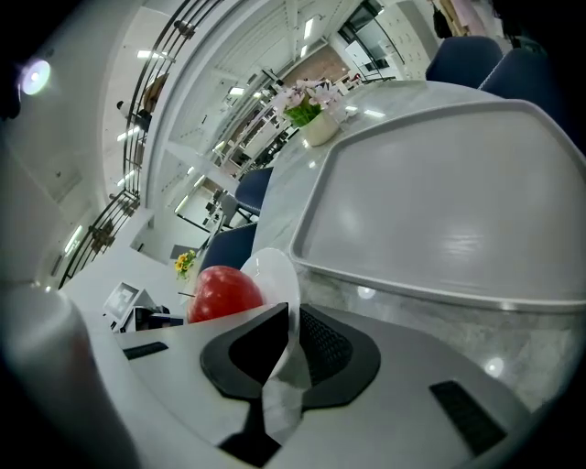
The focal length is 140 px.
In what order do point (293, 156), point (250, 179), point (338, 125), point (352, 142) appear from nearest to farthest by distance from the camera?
point (352, 142) < point (338, 125) < point (293, 156) < point (250, 179)

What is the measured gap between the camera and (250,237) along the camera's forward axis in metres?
0.495

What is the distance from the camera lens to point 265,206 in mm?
457

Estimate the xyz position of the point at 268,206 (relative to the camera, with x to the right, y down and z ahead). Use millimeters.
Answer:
(-79, -106, 433)

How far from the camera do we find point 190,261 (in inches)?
33.21

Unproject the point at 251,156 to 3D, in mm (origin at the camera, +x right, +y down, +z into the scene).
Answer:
(-789, -1563, 2310)

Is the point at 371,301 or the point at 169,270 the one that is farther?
the point at 169,270

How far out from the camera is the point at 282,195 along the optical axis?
39.5 centimetres

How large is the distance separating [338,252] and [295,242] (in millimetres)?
63

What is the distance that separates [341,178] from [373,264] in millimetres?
156

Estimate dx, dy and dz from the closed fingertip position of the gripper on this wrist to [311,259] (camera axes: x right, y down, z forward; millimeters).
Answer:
(31, -26, 75)

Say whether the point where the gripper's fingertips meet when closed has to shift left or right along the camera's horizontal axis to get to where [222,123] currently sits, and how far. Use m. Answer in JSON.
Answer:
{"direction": "left", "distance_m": 1.228}

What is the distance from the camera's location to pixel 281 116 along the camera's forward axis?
0.338m

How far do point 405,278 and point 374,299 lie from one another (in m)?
0.036

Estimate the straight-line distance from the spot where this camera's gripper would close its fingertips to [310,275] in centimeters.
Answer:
8.6

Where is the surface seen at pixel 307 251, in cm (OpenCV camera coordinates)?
(1.9, 1.7, 19.2)

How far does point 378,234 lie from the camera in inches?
5.12

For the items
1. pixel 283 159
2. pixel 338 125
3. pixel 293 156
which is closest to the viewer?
pixel 338 125

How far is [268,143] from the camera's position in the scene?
6.989 feet

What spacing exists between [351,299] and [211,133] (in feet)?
9.689

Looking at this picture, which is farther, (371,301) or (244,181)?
(244,181)

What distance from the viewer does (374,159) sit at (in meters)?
0.177

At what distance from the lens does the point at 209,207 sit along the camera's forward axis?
6691 millimetres

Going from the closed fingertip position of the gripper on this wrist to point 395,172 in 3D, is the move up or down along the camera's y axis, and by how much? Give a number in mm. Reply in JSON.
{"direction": "up", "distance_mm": 138}

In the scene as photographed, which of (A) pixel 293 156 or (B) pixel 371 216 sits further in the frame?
(A) pixel 293 156

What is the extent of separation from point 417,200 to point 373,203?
0.050 metres

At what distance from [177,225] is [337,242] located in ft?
22.454
